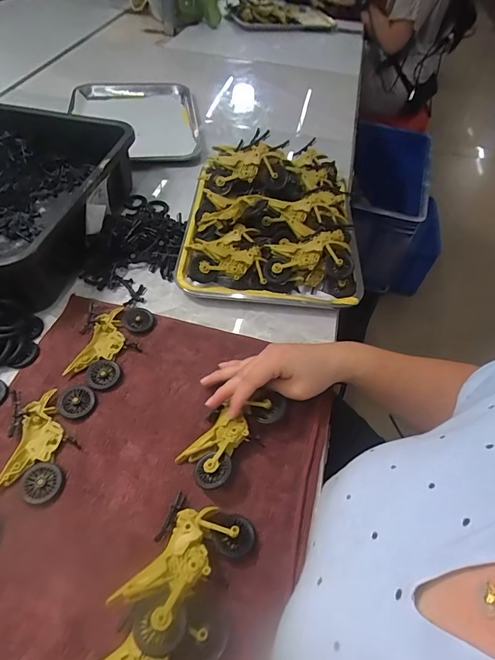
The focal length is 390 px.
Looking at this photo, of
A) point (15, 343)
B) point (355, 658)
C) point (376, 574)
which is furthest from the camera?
point (15, 343)

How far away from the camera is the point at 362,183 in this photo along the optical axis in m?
1.218

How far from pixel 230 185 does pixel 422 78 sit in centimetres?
138.7

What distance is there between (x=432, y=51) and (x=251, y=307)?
152.5cm

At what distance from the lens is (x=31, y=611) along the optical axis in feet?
1.019

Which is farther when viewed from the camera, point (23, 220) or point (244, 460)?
point (23, 220)

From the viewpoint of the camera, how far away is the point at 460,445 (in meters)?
0.275

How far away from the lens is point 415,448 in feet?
1.017

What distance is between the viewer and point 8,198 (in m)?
0.625

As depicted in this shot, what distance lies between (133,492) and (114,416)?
0.276 ft

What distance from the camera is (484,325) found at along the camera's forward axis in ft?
5.832

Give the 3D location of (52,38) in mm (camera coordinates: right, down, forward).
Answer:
(-723, -1076, 1445)

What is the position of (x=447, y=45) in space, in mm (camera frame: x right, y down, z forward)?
(735, -1043, 1433)

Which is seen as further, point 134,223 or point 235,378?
point 134,223

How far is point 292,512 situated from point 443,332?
167.1 centimetres

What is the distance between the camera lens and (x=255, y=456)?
1.284ft

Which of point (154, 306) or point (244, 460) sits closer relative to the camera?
point (244, 460)

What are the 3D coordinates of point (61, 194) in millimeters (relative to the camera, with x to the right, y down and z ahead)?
(-319, -232, 670)

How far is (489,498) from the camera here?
0.223 m

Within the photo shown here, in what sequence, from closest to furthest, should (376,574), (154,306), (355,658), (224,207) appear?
1. (355,658)
2. (376,574)
3. (154,306)
4. (224,207)

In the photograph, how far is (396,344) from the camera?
1780mm

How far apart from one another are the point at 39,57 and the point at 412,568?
196.0cm

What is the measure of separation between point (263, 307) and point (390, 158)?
0.858 metres
